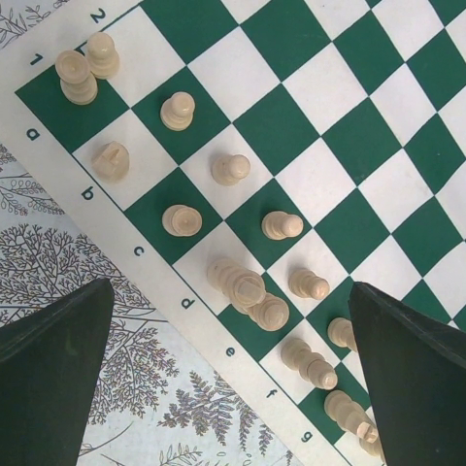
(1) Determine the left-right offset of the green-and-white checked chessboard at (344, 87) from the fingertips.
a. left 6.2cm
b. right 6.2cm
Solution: b
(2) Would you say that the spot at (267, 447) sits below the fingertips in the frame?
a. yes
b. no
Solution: a
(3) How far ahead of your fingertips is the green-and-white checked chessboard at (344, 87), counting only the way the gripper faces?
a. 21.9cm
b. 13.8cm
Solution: b
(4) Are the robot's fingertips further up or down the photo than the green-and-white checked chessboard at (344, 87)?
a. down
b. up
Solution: a
